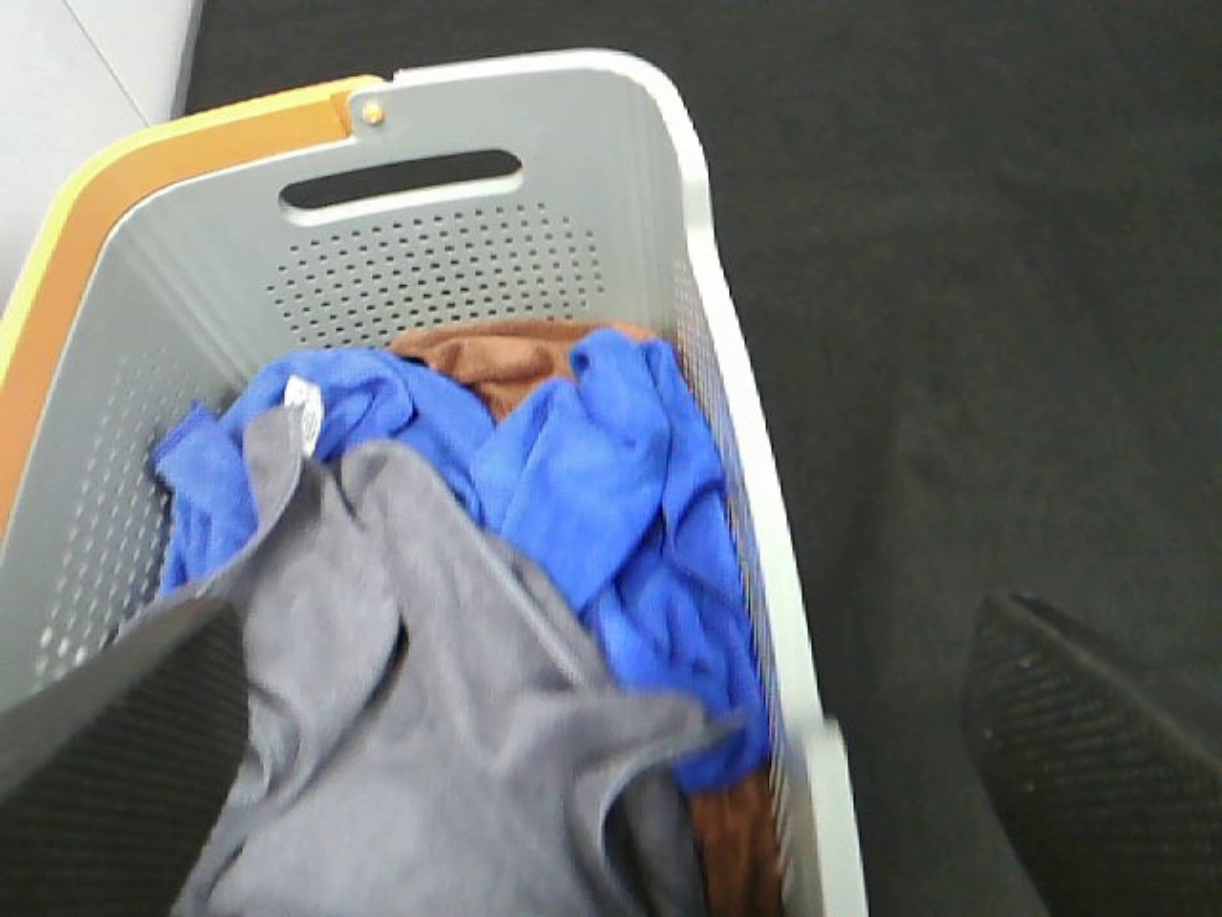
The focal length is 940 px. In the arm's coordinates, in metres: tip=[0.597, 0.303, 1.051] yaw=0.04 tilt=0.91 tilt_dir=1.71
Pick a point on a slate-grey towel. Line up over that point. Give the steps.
Slate-grey towel: pixel (413, 707)
Going straight down, the gripper lands at: (675, 872)
Gap right in the picture ≈ -0.095 m
Gap up in the picture ≈ 0.054 m
Picture right, in the arm's axes = (cos(yaw), sin(yaw)) = (cos(0.04), sin(0.04)) = (0.999, 0.040)
Picture up, in the arm's axes = (-sin(yaw), cos(yaw)) = (-0.040, 0.999)
Move = gap right * picture right + gap up * picture up = -0.095 * (0.999, 0.040) + 0.054 * (-0.040, 0.999) = (-0.097, 0.050) m
New position = tip + move = (0.597, 0.303) + (-0.097, 0.050) = (0.500, 0.353) m
Distance to move = sqrt((-0.097)^2 + 0.050^2) = 0.109 m
Lined up before the move (within 0.02 m)? 0.109 >= 0.02, so no
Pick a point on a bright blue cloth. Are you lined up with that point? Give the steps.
Bright blue cloth: pixel (592, 495)
Going straight down, the gripper lands at: (675, 872)
Gap right in the picture ≈ -0.030 m
Gap up in the picture ≈ 0.146 m
Picture right, in the arm's axes = (cos(yaw), sin(yaw)) = (cos(0.04), sin(0.04)) = (0.999, 0.040)
Picture up, in the arm's axes = (-sin(yaw), cos(yaw)) = (-0.040, 0.999)
Move = gap right * picture right + gap up * picture up = -0.030 * (0.999, 0.040) + 0.146 * (-0.040, 0.999) = (-0.036, 0.145) m
New position = tip + move = (0.597, 0.303) + (-0.036, 0.145) = (0.561, 0.448) m
Distance to move = sqrt((-0.036)^2 + 0.145^2) = 0.149 m
Lined up (within 0.02 m)? 0.149 >= 0.02, so no
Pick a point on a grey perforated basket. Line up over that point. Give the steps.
Grey perforated basket: pixel (707, 268)
Going straight down, the gripper lands at: (675, 872)
Gap right in the picture ≈ 0.023 m
Gap up in the picture ≈ 0.207 m
Picture right, in the arm's axes = (cos(yaw), sin(yaw)) = (cos(0.04), sin(0.04)) = (0.999, 0.040)
Picture up, in the arm's axes = (-sin(yaw), cos(yaw)) = (-0.040, 0.999)
Move = gap right * picture right + gap up * picture up = 0.023 * (0.999, 0.040) + 0.207 * (-0.040, 0.999) = (0.015, 0.208) m
New position = tip + move = (0.597, 0.303) + (0.015, 0.208) = (0.612, 0.511) m
Distance to move = sqrt(0.015^2 + 0.208^2) = 0.209 m
Lined up before the move (within 0.02 m)? 0.209 >= 0.02, so no
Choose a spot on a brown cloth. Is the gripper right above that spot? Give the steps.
Brown cloth: pixel (499, 358)
Going straight down, the gripper lands at: (675, 872)
Gap right in the picture ≈ -0.087 m
Gap up in the picture ≈ 0.253 m
Picture right, in the arm's axes = (cos(yaw), sin(yaw)) = (cos(0.04), sin(0.04)) = (0.999, 0.040)
Picture up, in the arm's axes = (-sin(yaw), cos(yaw)) = (-0.040, 0.999)
Move = gap right * picture right + gap up * picture up = -0.087 * (0.999, 0.040) + 0.253 * (-0.040, 0.999) = (-0.097, 0.249) m
New position = tip + move = (0.597, 0.303) + (-0.097, 0.249) = (0.500, 0.552) m
Distance to move = sqrt((-0.097)^2 + 0.249^2) = 0.267 m
Lined up (within 0.02 m)? 0.267 >= 0.02, so no
